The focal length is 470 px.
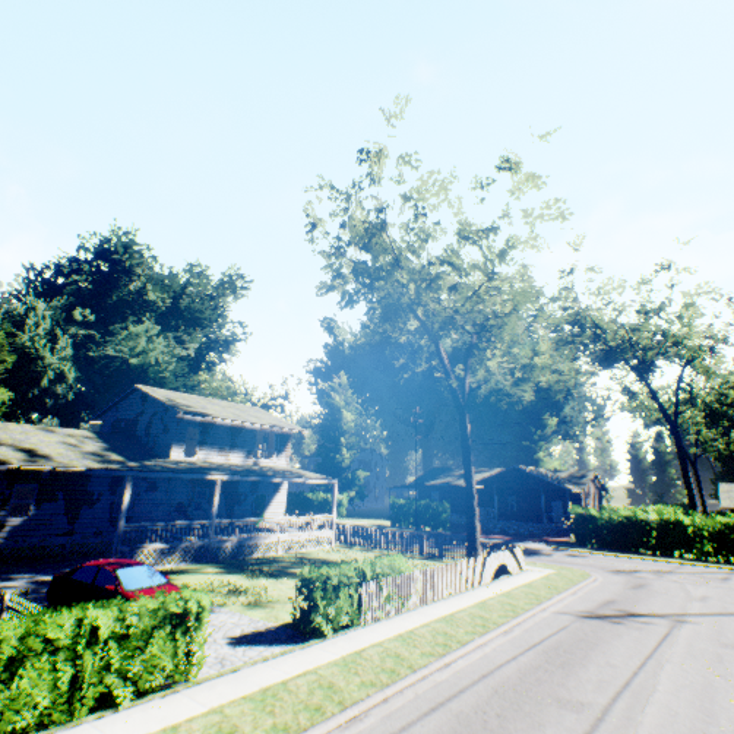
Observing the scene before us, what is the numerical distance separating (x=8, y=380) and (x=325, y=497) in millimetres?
34052

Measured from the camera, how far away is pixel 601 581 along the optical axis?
82.8 ft

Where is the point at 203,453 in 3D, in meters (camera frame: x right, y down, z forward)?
(-10.78, 5.65, 31.41)

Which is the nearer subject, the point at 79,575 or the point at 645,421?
the point at 79,575

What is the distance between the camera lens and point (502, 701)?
35.4ft

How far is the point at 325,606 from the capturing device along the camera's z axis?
14.3 meters

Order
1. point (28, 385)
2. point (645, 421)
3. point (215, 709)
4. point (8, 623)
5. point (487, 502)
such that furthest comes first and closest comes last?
point (645, 421) > point (487, 502) > point (28, 385) > point (215, 709) > point (8, 623)

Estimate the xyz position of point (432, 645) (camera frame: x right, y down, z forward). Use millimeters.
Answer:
(1822, 7756, 13815)

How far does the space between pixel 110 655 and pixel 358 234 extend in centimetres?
2108

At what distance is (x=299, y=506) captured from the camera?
5901 centimetres

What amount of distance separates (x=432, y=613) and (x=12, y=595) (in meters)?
12.6

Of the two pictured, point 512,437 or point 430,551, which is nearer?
point 430,551

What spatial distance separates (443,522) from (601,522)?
14532mm

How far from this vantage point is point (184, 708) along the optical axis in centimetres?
957

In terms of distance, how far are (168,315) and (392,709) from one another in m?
50.3

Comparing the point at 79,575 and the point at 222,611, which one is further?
the point at 222,611

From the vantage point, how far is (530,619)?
17452mm

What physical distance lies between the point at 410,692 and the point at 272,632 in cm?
526

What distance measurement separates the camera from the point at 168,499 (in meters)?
29.2

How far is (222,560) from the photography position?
26202 millimetres

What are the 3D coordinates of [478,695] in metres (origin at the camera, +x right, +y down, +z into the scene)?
(2.48, 7.24, 11.03)

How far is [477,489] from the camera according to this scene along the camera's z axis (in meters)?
58.5

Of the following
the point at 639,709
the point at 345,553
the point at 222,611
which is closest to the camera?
the point at 639,709
